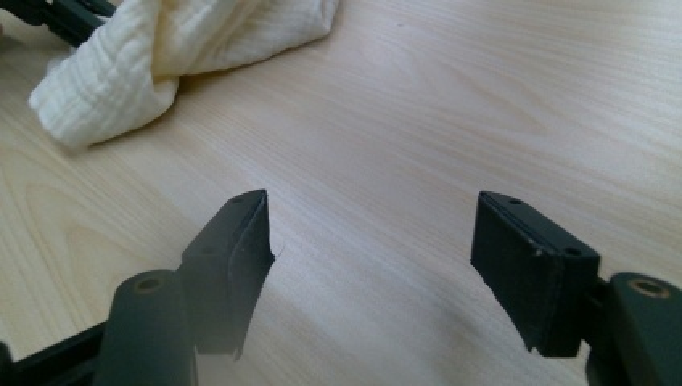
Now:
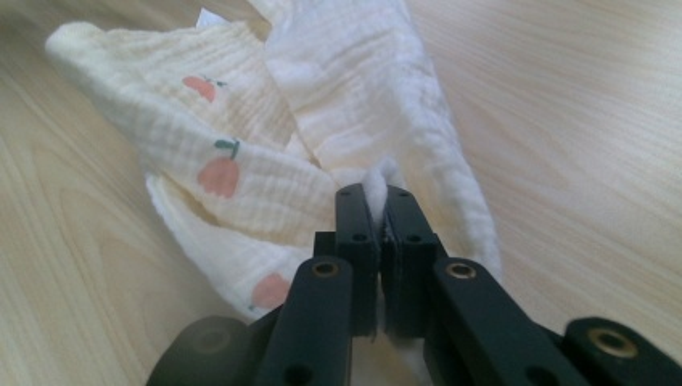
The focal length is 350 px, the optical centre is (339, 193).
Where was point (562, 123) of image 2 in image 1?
[535, 72]
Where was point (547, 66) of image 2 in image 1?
[516, 21]
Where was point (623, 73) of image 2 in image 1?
[594, 19]
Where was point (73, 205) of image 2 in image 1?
[39, 199]
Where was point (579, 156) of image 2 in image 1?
[555, 101]
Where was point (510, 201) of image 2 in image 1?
[486, 151]
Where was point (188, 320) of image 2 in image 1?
hidden
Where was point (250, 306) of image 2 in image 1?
hidden
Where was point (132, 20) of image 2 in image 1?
hidden
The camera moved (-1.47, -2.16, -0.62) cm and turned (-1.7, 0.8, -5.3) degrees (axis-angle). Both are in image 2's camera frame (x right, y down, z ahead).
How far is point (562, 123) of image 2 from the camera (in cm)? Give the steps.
Match in image 1: (535, 72)
Lens distortion: small
Corrected for the turn = (535, 72) rotated by (1.7, -0.8, 5.3) degrees = (541, 80)
Parallax in y = 80 − 123 = -43 px
Pixels from centre = 80 − 193 = -113 px
Depth = (focal length × move down − pixels from centre × move ahead) / parallax = (350 × (-2.16) − (-113) × (-0.62)) / (-43) = (-756 − 70.06) / (-43) = -826.06 / (-43) = 19.2 cm
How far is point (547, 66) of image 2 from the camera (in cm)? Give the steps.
Match in image 1: (516, 21)
Lens distortion: small
Corrected for the turn = (516, 21) rotated by (1.7, -0.8, 5.3) degrees = (528, 26)
Parallax in y = 26 − 66 = -40 px
Pixels from centre = 26 − 193 = -167 px
Depth = (focal length × move down − pixels from centre × move ahead) / parallax = (350 × (-2.16) − (-167) × (-0.62)) / (-40) = (-756 − 103.54) / (-40) = -859.54 / (-40) = 21.5 cm
